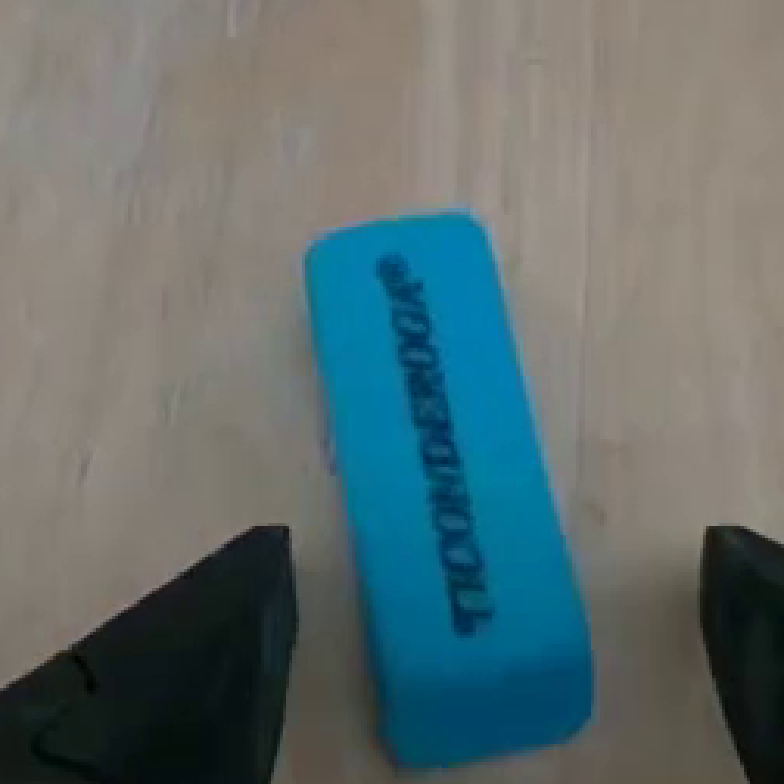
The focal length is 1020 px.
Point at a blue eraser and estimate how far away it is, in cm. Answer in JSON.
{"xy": [458, 533], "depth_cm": 10.3}
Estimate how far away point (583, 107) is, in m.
0.136
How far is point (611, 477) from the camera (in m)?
0.118
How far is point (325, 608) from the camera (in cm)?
11.1
